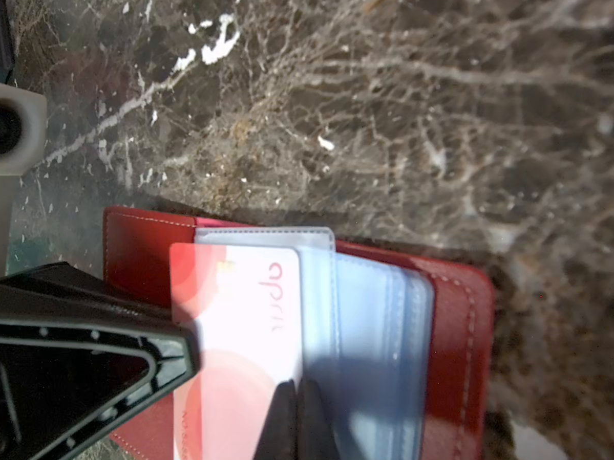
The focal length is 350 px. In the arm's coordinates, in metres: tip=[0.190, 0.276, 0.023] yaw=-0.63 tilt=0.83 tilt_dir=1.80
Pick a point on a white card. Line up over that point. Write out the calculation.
White card: pixel (241, 309)
Going straight down, the gripper lands at: (314, 383)
Offset right in the image ≈ -0.020 m
Offset up in the image ≈ 0.020 m
Image right, in the arm's axes = (cos(yaw), sin(yaw)) = (cos(-0.63), sin(-0.63)) = (0.808, -0.589)
Image up, in the arm's axes = (-sin(yaw), cos(yaw)) = (0.589, 0.808)
Move = offset right · image right + offset up · image up = -0.020 · (0.808, -0.589) + 0.020 · (0.589, 0.808) = (-0.004, 0.028) m
Target = tip + move = (0.190, 0.276) + (-0.004, 0.028) = (0.186, 0.304) m
Distance to move = √((-0.004)² + 0.028²) = 0.028 m
Lined up before moving (within 0.02 m)? 0.028 ≥ 0.02, so no
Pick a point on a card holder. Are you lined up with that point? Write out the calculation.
Card holder: pixel (460, 335)
Going straight down, the gripper lands at: (314, 383)
Offset right in the image ≈ 0.042 m
Offset up in the image ≈ 0.023 m
Image right, in the arm's axes = (cos(yaw), sin(yaw)) = (cos(-0.63), sin(-0.63)) = (0.808, -0.589)
Image up, in the arm's axes = (-sin(yaw), cos(yaw)) = (0.589, 0.808)
Move = offset right · image right + offset up · image up = 0.042 · (0.808, -0.589) + 0.023 · (0.589, 0.808) = (0.047, -0.006) m
Target = tip + move = (0.190, 0.276) + (0.047, -0.006) = (0.237, 0.270) m
Distance to move = √(0.047² + (-0.006)²) = 0.047 m
Lined up (within 0.02 m)? 0.047 ≥ 0.02, so no
